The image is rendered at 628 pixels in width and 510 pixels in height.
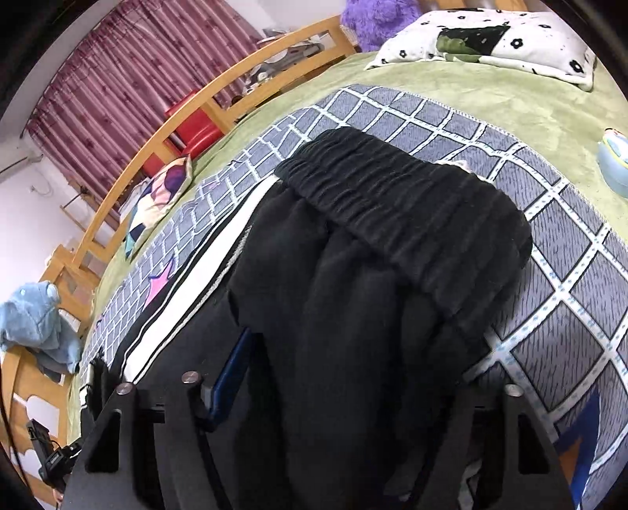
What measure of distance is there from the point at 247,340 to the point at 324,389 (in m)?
0.039

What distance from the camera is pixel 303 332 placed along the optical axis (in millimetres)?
102

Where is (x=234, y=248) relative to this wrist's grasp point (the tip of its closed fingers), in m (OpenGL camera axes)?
(-0.056, 0.049, -0.022)

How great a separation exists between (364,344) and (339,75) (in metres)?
0.899

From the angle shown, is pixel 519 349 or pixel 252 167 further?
pixel 252 167

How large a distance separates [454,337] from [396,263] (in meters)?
0.035

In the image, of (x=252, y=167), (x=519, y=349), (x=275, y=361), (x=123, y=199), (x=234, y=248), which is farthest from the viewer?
(x=123, y=199)

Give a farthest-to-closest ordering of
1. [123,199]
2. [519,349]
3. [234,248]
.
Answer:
[123,199] → [234,248] → [519,349]

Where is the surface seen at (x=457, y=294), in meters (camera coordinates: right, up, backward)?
(0.046, -0.009, -0.071)

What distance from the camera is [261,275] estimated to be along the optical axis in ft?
0.392

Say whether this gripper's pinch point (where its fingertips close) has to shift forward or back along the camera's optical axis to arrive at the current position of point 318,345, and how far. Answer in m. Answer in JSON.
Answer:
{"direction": "back", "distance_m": 0.033}

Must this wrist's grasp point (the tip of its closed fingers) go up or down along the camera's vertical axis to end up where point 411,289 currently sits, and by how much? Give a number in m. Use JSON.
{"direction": "up", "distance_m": 0.028}

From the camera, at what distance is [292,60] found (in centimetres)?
139.3

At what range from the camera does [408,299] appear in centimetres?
8.5

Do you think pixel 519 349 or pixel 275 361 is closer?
pixel 519 349

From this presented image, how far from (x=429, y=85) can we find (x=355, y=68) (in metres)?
0.529

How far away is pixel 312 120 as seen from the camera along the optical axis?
11.43 inches

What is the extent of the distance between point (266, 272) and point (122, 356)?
0.863 ft

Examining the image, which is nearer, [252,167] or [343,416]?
[343,416]

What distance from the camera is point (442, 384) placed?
0.073 m

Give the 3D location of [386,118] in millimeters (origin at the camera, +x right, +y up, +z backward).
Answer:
(72, 158, -215)

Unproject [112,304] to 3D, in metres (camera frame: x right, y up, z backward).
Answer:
(-0.587, -0.105, -0.498)

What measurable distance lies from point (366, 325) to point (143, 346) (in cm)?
23.8

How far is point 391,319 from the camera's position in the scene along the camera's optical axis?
0.085 m

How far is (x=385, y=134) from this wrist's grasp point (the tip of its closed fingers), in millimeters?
197

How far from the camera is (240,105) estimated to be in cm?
82.1

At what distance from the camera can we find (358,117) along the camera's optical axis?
0.791 ft
